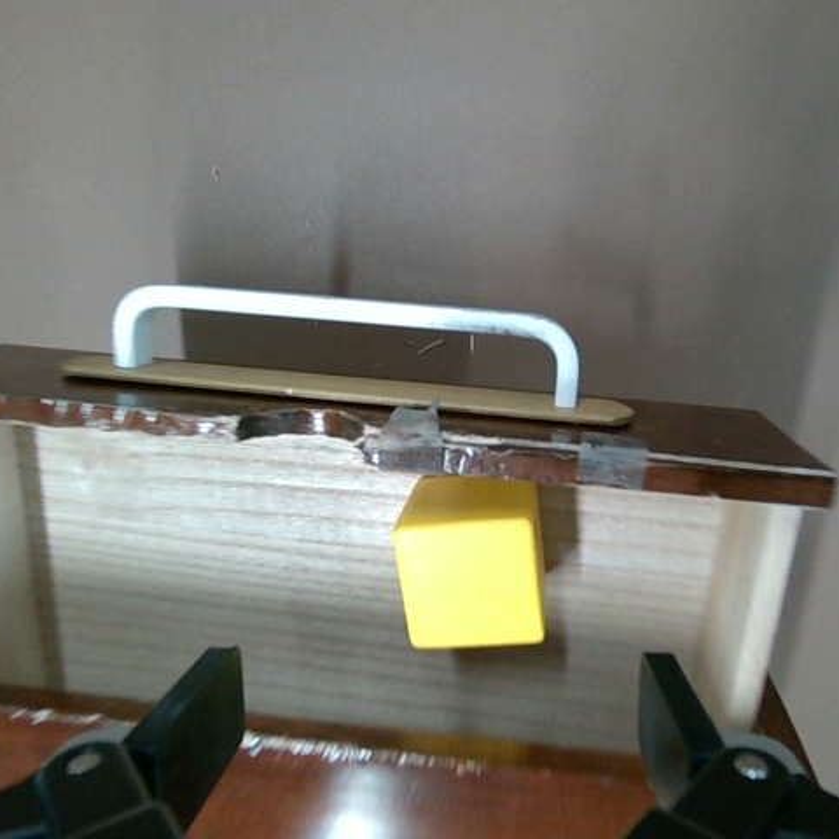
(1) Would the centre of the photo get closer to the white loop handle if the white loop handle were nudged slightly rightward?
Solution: Yes.
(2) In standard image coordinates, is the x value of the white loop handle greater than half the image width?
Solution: No.
